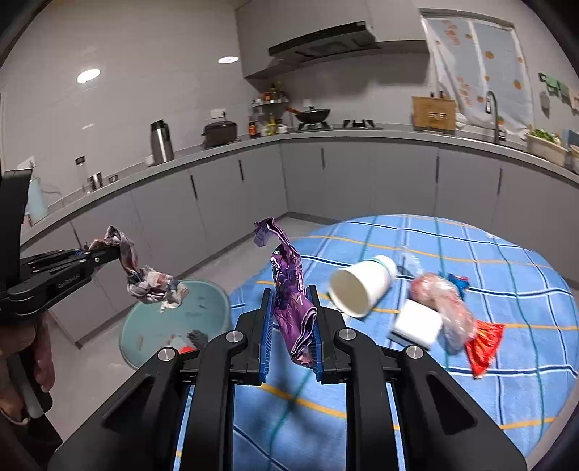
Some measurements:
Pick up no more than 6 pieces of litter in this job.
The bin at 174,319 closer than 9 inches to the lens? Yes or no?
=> No.
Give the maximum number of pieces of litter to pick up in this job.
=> 6 pieces
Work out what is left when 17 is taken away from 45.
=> Taking 17 away from 45 leaves 28.
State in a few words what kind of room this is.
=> A kitchen
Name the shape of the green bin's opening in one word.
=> Round
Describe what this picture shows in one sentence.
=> A gripper holds a crumpled purple wrapper over a table with a blue checked cloth and assorted litter, in a kitchen with grey cabinets, while another gripper holds a crumpled wrapper over a green bin.
